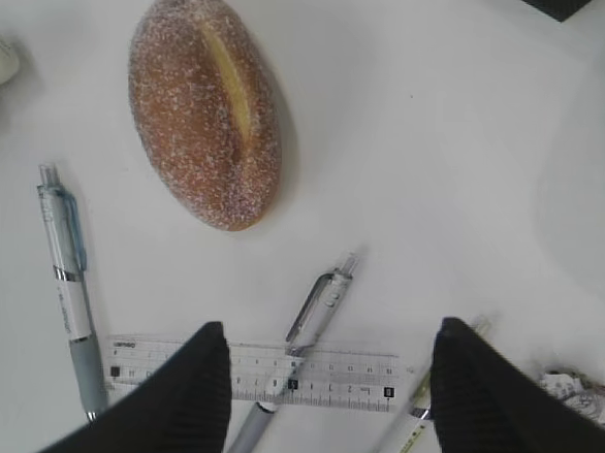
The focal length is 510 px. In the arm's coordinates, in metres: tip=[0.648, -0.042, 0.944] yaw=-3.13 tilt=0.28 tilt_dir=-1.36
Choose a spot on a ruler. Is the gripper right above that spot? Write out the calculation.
Ruler: pixel (259, 373)
Where the gripper would land: (338, 231)
Gap right in the image ≈ -0.041 m
Gap up in the image ≈ -0.075 m
Image right, in the arm's axes = (cos(yaw), sin(yaw)) = (cos(-3.13), sin(-3.13)) = (-1.000, -0.012)
Image up, in the arm's axes = (-sin(yaw), cos(yaw)) = (0.012, -1.000)
Move = gap right × image right + gap up × image up = -0.041 × (-1.000, -0.012) + (-0.075) × (0.012, -1.000) = (0.040, 0.075) m
New position = tip + move = (0.648, -0.042) + (0.040, 0.075) = (0.688, 0.033) m
Distance to move = √(0.040² + 0.075²) = 0.085 m
Lined up (within 0.02 m)? 0.085 ≥ 0.02, so no
